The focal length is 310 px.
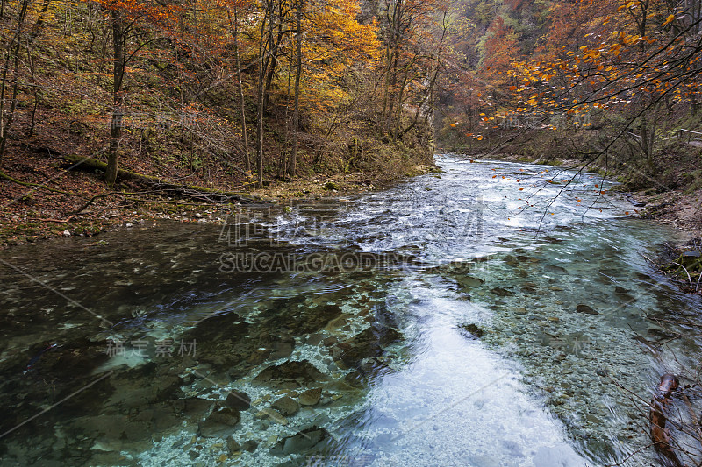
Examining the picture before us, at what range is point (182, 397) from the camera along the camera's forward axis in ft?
9.12

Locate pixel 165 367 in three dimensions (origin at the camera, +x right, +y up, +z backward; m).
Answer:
(-1.85, -1.34, -3.13)

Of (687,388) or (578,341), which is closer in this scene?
(687,388)

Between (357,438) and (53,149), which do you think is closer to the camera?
(357,438)

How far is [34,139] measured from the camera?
26.7 ft

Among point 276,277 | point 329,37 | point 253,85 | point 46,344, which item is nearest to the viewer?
point 46,344

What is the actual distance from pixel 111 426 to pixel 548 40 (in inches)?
1819

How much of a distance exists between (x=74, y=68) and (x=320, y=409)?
44.2ft

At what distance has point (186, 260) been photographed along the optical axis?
5766mm

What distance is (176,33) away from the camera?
7.48 m

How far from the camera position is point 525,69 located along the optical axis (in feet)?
16.0

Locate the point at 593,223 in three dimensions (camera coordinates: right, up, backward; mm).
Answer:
(7056, 281, -9133)

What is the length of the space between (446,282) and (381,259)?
57.7 inches

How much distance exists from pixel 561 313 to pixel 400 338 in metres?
2.36

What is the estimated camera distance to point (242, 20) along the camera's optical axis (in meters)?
12.0

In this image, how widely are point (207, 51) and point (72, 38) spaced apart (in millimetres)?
4621

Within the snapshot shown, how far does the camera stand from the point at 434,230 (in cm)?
859

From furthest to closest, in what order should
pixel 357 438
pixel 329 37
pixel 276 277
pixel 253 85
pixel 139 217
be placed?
1. pixel 253 85
2. pixel 329 37
3. pixel 139 217
4. pixel 276 277
5. pixel 357 438

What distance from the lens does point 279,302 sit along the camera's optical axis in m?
4.53

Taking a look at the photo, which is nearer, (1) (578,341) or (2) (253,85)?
(1) (578,341)

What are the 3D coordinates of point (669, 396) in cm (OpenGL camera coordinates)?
(288, -148, -284)

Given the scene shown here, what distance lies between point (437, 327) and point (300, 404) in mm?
2056

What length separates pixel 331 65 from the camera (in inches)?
626
